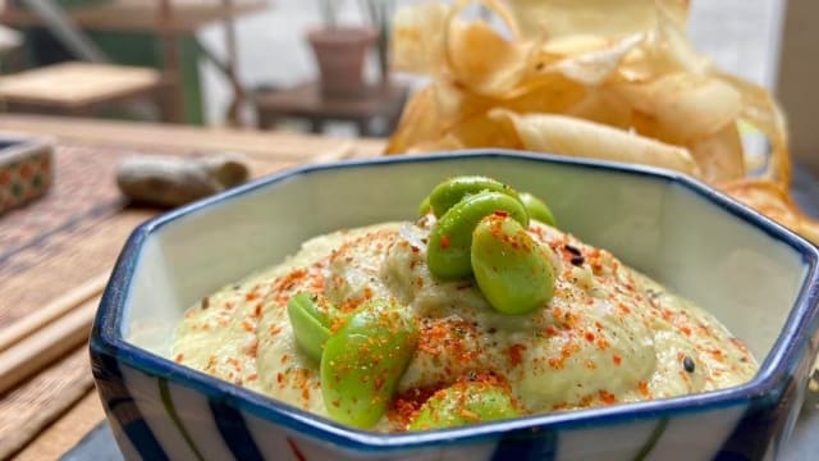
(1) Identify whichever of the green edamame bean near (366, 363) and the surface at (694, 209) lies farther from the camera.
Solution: The surface at (694, 209).
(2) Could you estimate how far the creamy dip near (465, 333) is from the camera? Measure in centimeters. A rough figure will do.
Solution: 24 centimeters.
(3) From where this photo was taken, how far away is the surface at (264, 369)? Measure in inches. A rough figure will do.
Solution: 10 inches.
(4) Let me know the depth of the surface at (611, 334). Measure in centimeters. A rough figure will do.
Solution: 24 centimeters.
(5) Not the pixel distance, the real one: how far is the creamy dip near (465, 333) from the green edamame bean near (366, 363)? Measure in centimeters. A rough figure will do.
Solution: 2 centimeters.
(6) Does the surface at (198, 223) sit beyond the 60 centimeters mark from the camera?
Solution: No.
